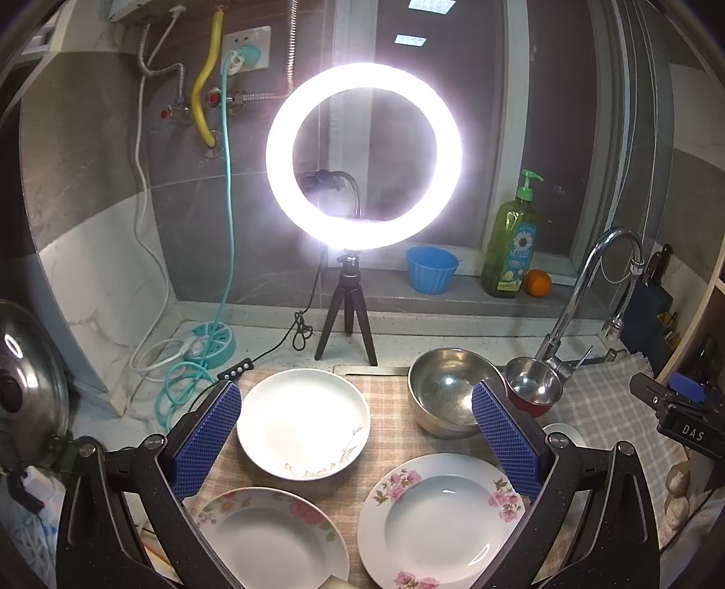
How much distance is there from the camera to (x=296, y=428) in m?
0.354

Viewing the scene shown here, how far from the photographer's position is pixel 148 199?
1.366 ft

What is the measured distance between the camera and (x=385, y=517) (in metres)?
0.240

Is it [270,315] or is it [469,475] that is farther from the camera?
[270,315]

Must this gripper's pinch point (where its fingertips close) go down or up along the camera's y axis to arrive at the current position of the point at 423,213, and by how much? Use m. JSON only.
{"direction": "up", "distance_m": 0.160}

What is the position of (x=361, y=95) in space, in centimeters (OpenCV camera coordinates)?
(0.8, -40.2, 43.6)

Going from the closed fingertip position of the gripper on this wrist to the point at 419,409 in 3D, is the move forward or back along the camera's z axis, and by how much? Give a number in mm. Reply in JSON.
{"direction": "forward", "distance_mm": 188}

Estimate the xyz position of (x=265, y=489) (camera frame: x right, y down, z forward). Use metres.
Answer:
(-0.103, 0.209, 0.247)

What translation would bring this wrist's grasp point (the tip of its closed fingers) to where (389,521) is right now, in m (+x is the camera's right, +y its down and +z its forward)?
(0.037, 0.215, 0.113)

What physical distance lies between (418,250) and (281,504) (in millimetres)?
533

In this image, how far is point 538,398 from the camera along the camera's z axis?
377 millimetres

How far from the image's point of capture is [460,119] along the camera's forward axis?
1.553 feet

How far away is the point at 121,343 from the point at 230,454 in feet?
0.996

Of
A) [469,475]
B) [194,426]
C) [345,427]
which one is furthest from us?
[345,427]

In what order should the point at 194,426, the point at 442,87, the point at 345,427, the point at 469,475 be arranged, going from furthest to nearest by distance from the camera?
1. the point at 442,87
2. the point at 345,427
3. the point at 469,475
4. the point at 194,426

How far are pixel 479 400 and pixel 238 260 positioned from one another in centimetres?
51.5

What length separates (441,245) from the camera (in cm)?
62.9

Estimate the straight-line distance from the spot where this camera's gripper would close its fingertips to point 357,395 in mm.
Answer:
267

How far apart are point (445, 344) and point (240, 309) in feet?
1.455

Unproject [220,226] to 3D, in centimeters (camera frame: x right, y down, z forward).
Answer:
(-26.2, -14.4, 47.3)

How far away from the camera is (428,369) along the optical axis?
39.5cm

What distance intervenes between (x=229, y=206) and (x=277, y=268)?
19.9 cm

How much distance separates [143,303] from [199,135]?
0.343 meters

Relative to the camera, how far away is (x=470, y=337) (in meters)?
0.583

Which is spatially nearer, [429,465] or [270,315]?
[429,465]

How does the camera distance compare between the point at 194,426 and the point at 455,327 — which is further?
the point at 455,327

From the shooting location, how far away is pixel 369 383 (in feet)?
1.428
